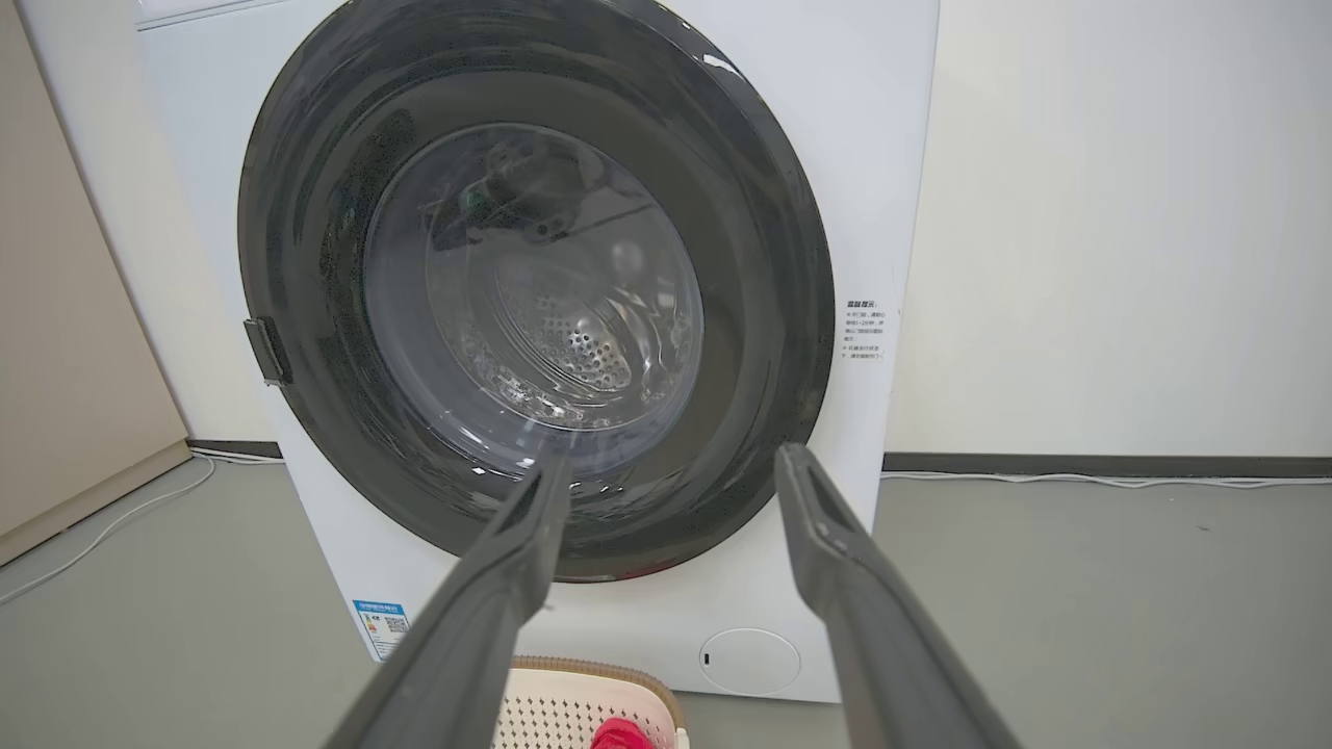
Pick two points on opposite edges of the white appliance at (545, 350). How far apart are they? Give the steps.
Actual span ≈ 52.5 cm
Endpoints: (256, 350), (894, 350)
Span in pixels = 894 - 256 = 638 px
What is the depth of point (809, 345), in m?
0.349
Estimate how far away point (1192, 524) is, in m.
0.753
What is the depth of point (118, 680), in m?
0.654
